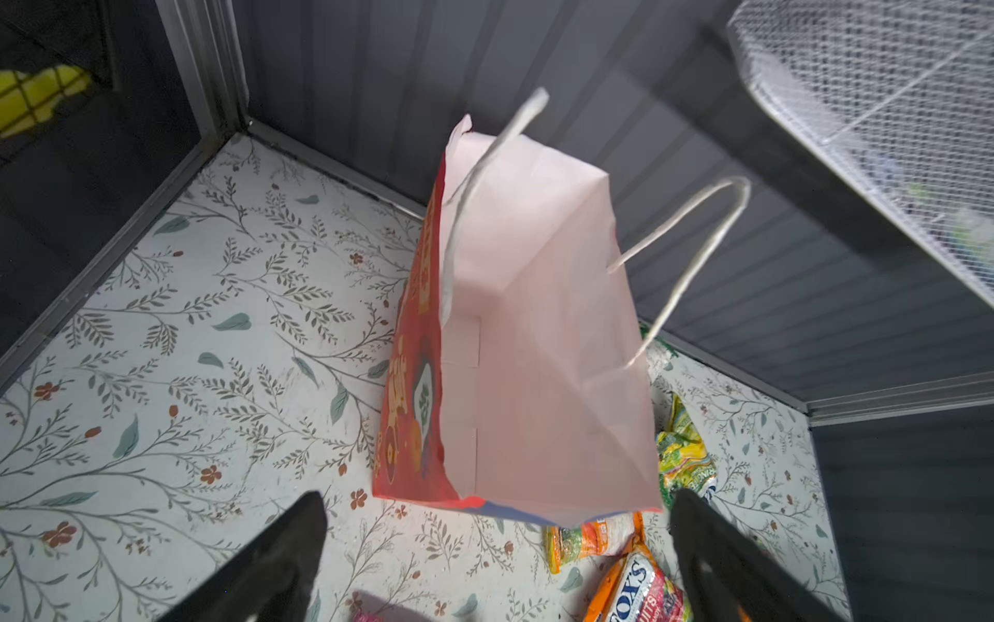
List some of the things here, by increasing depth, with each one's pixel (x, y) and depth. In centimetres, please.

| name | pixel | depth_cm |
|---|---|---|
| orange candy bag | [635, 589] | 39.6 |
| orange candy bag | [610, 535] | 40.7 |
| yellow object | [685, 461] | 48.3 |

